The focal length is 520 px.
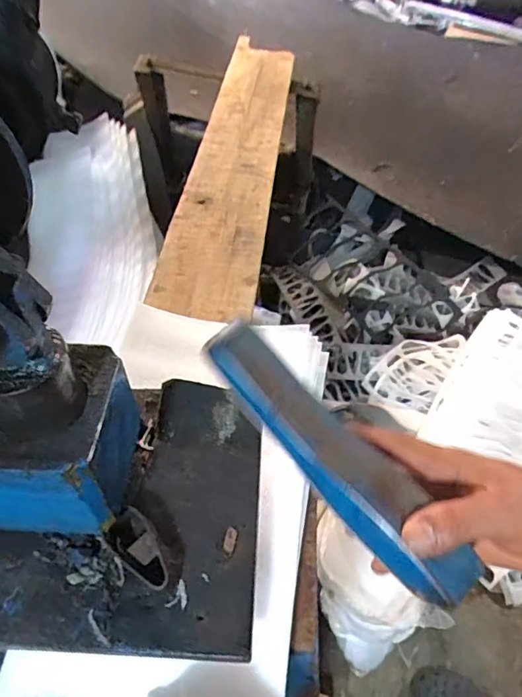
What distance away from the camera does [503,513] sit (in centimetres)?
28.8

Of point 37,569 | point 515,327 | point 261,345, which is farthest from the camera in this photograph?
point 515,327

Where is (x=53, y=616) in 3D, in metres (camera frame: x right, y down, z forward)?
(-0.170, 0.219, 0.422)

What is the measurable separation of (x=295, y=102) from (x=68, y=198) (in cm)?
72.2

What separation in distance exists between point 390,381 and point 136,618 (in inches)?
45.73

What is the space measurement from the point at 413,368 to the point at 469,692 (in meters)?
0.759

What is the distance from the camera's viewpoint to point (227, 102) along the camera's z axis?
1.282 metres

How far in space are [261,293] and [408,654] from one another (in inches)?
40.40

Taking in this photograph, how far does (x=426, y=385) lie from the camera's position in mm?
1430

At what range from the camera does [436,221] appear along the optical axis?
70.29 inches

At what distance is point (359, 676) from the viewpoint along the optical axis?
1.116m

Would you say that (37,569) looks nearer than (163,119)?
Yes

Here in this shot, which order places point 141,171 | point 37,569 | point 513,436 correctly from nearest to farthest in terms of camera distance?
point 37,569 → point 513,436 → point 141,171

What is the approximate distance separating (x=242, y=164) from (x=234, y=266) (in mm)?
343

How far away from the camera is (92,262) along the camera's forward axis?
1550mm

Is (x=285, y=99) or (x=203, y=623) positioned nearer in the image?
(x=203, y=623)

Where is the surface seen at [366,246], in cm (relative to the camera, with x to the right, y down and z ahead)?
(33.6, -32.5, 164.5)

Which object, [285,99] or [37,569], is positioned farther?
[285,99]

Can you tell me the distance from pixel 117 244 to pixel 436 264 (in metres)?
1.024

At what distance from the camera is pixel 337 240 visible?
5.591 feet

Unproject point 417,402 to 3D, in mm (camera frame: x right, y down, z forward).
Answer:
(436, 149, 1434)

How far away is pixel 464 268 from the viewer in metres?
1.731

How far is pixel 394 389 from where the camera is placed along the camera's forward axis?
1.458 m
